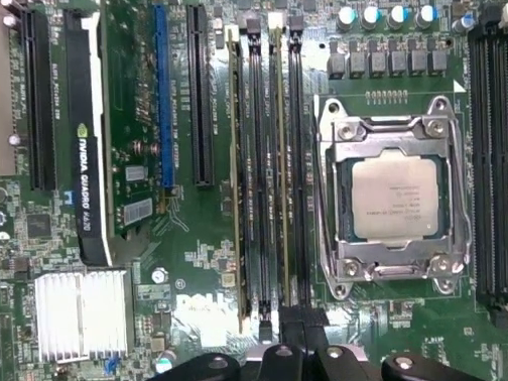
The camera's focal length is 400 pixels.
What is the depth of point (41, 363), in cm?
20.5
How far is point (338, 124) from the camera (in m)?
0.202
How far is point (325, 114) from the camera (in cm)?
20.5
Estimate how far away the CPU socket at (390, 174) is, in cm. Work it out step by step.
Actual size ≈ 8.2 cm
Opposite edges: (388, 117), (396, 279)
Apparent size = sqrt((396 - 388)^2 + (279 - 117)^2) = 162 px
Depth = focal length * actual size / apparent size = 400 * 8.2 / 162 = 20.2 cm
